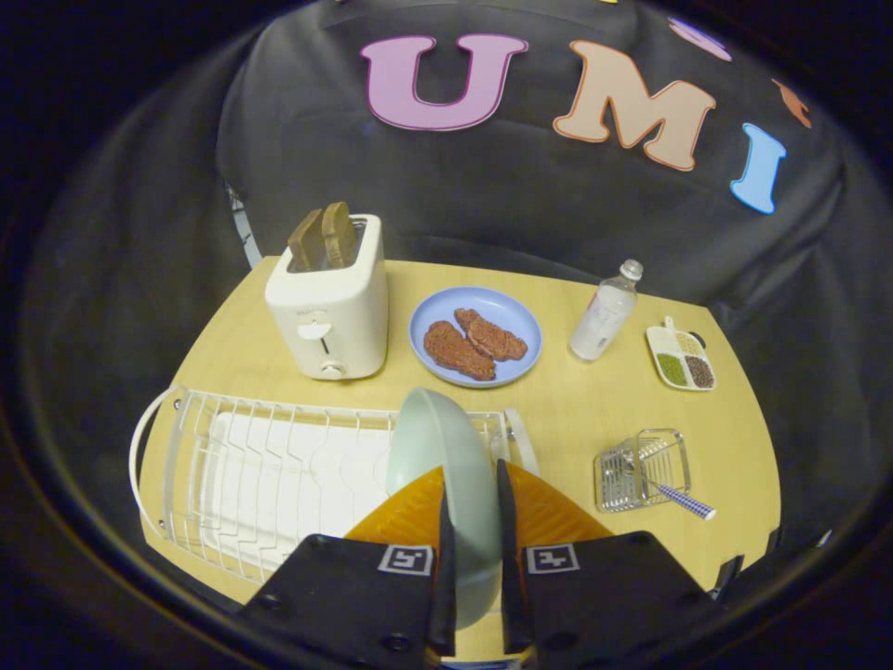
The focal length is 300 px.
- Looking at the small blue dish, how wide is it in m? Digits only.
= 0.199
- Which is closer to where the photo was taken from, the white toaster or the small blue dish?
= white toaster
